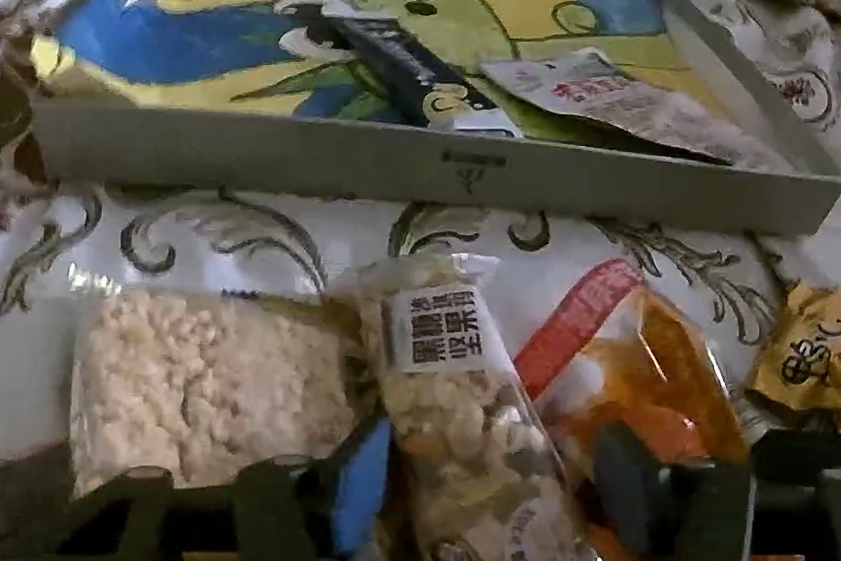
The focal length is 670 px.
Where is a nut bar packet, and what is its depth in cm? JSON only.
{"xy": [479, 459], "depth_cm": 14.9}
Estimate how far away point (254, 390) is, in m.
0.159
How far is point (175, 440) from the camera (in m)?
0.137
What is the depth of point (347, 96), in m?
0.302
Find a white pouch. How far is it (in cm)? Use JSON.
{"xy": [623, 108], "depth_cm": 33.0}
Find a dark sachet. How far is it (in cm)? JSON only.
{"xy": [407, 67], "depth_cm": 31.2}
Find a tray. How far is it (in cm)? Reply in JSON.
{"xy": [434, 176], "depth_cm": 24.5}
